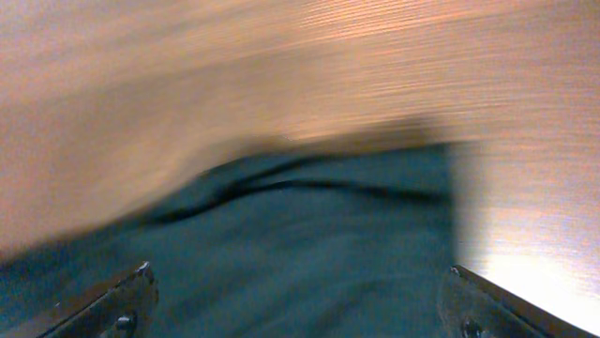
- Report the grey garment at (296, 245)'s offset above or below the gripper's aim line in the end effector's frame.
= 3.4 in down
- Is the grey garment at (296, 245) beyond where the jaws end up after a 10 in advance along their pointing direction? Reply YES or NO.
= NO
